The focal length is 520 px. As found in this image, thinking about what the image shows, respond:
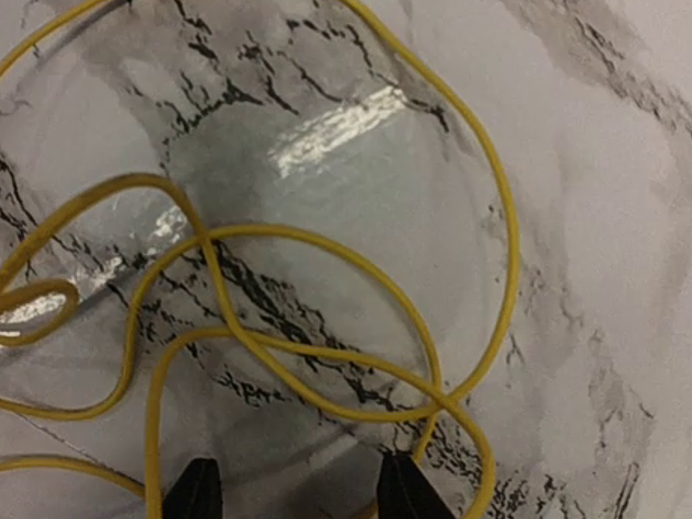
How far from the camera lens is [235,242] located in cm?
9.3

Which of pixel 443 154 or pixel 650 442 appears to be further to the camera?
pixel 650 442

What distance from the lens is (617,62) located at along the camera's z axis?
0.352 ft

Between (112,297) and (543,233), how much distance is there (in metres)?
0.09

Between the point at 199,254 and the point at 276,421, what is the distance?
0.04 meters

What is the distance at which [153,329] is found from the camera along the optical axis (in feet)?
0.30

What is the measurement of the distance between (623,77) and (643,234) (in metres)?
0.04

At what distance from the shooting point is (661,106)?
11.1 cm

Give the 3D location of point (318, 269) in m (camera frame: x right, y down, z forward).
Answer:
(-0.005, 0.002, 0.097)

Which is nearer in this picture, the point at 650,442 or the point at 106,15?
the point at 106,15

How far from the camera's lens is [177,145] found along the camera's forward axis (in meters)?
0.09

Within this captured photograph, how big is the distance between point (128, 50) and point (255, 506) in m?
0.09

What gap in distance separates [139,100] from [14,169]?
0.03 m

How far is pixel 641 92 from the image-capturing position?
0.360 feet

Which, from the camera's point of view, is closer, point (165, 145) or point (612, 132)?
point (165, 145)

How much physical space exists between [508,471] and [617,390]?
0.112ft

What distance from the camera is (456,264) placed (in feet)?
0.34

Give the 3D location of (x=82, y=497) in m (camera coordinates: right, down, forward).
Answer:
(-0.053, 0.051, 0.091)

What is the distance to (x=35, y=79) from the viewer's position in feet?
0.27

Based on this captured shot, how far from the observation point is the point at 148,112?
0.09 meters

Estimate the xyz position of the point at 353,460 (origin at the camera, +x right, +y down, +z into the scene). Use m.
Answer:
(0.002, 0.042, 0.102)
